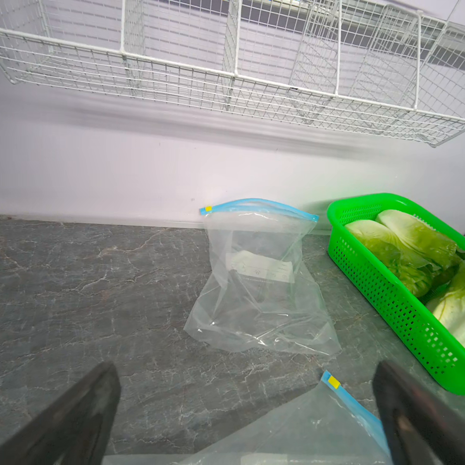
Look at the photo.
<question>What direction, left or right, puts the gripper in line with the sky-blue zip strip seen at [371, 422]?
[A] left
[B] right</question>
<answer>[B] right</answer>
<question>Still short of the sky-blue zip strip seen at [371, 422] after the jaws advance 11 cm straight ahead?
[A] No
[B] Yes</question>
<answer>[B] Yes</answer>
